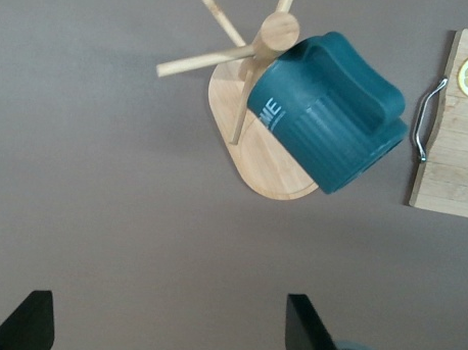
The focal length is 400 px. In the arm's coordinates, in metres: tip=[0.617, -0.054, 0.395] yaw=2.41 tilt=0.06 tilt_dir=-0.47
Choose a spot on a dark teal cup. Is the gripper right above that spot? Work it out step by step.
Dark teal cup: pixel (322, 101)
Where the gripper would land: (203, 181)
Gap right in the picture: about 0.094 m
Gap up in the picture: about 0.095 m
Picture right, in the arm's axes = (cos(yaw), sin(yaw)) = (cos(2.41), sin(2.41)) = (-0.744, 0.668)
Picture up, in the arm's axes = (-sin(yaw), cos(yaw)) = (-0.668, -0.744)
Move = gap right * picture right + gap up * picture up = 0.094 * (-0.744, 0.668) + 0.095 * (-0.668, -0.744) = (-0.133, -0.008) m
Goal = tip + move = (0.617, -0.054) + (-0.133, -0.008) = (0.484, -0.062) m
Length of the move = sqrt((-0.133)^2 + (-0.008)^2) = 0.133 m
Lined up (within 0.02 m)? 0.133 >= 0.02, so no
